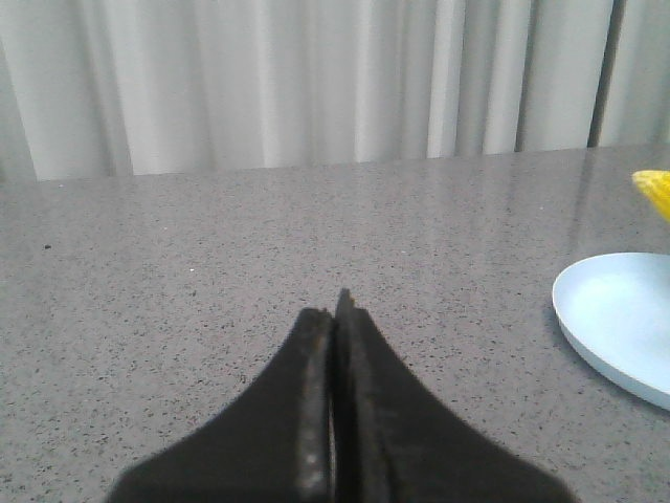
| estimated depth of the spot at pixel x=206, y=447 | 6.5 centimetres |
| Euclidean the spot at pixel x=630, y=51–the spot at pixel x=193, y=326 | 69.7 centimetres |
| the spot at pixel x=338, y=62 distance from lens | 68.6 centimetres |
